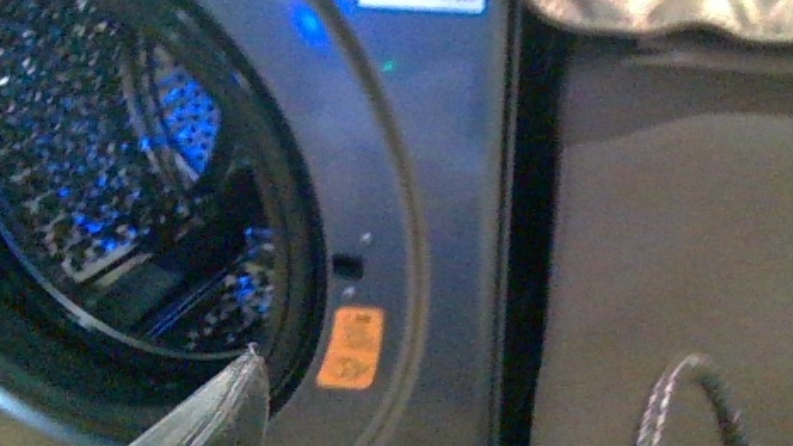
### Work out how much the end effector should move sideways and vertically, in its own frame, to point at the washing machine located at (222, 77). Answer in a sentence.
The sideways and vertical offset from the gripper's axis to the washing machine located at (222, 77) is 5.9 in left and 2.2 in down.

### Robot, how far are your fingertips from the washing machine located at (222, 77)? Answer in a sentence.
The distance separating the washing machine located at (222, 77) from the fingertips is 13.1 in.

